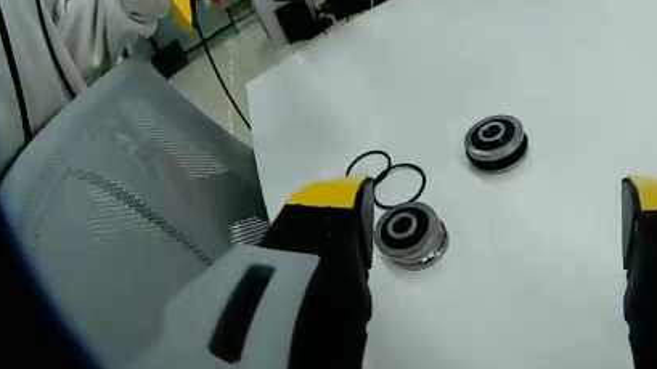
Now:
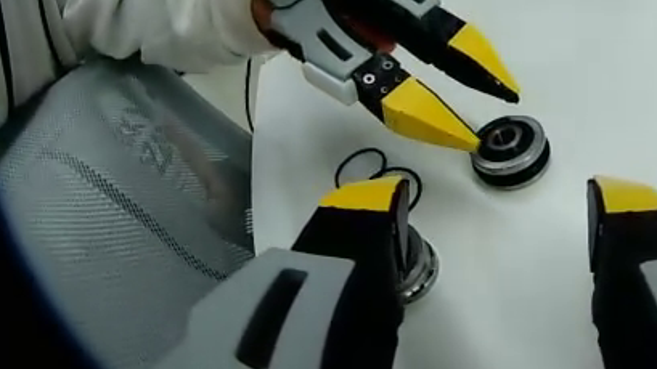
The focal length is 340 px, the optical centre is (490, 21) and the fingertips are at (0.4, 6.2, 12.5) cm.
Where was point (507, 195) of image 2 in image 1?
[496, 176]
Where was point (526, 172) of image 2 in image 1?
[509, 158]
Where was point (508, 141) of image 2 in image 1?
[494, 135]
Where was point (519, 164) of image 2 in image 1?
[503, 152]
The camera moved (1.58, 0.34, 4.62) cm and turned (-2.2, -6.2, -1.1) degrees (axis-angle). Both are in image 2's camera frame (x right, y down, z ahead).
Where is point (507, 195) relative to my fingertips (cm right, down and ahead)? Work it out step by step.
Match in image 1: (496, 176)
Lens distortion: large, but it mostly cancels out here
Without the rotation = (496, 176) rotated by (2.2, 6.2, 1.1) degrees = (530, 162)
Disparity in y = 162 - 195 = -33 px
Pixels from centre = 162 - 21 = 141 px
Depth = (focal length * move down - pixels from centre * move ahead) / disparity = (340 * 0.34 - 141 * 4.62) / (-33) = (115.6 - 651.42) / (-33) = -535.82 / (-33) = 16.2 cm
Right of the camera ≈ 0.9 cm
Down from the camera ≈ 9.1 cm
From the fingertips = (right, down, depth) - fingertips = (0.9, 9.1, 16.2) - (0.4, 6.2, 12.5) = (0.5, 2.9, 3.7) cm
Between the fingers? no
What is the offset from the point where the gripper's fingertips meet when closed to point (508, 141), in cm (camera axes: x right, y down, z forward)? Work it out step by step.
Match in image 1: (494, 135)
Lens distortion: small
Without the rotation = (494, 135) rotated by (2.2, 6.2, 1.1) degrees = (529, 122)
Disparity in x = 529 - 508 = 21 px
Pixels from centre = 529 - 490 = 39 px
Depth = (focal length * move right - pixels from centre * move ahead) / disparity = (340 * 1.58 - 39 * 4.62) / 21 = (537.2 - 180.18) / 21 = 357.02 / 21 = 17.0 cm
Right of the camera ≈ 1.0 cm
Down from the camera ≈ 6.3 cm
From the fingertips = (right, down, depth) - fingertips = (1.0, 6.3, 17.0) - (0.4, 6.2, 12.5) = (0.6, 0.1, 4.5) cm
Between the fingers? no
